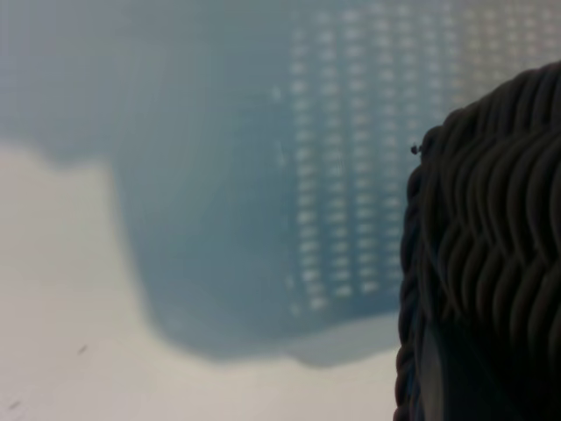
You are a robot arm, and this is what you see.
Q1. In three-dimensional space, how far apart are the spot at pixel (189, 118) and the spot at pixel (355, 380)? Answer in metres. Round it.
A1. Best guess: 0.17 metres.

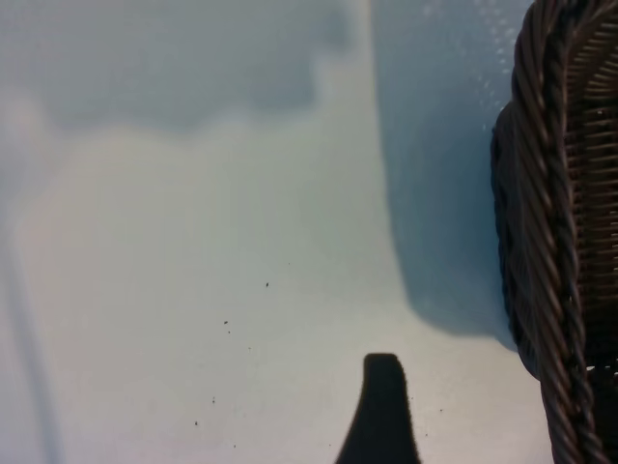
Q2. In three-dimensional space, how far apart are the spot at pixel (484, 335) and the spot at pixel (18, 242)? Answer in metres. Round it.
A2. Best guess: 0.26 metres.

